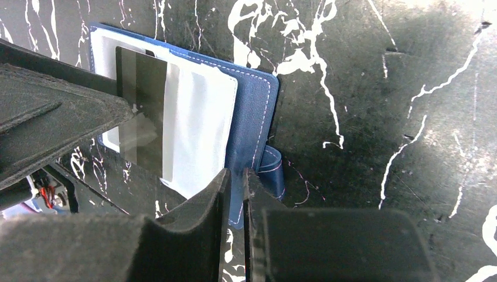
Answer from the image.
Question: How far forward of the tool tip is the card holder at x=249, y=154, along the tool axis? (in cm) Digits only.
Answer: 1.0

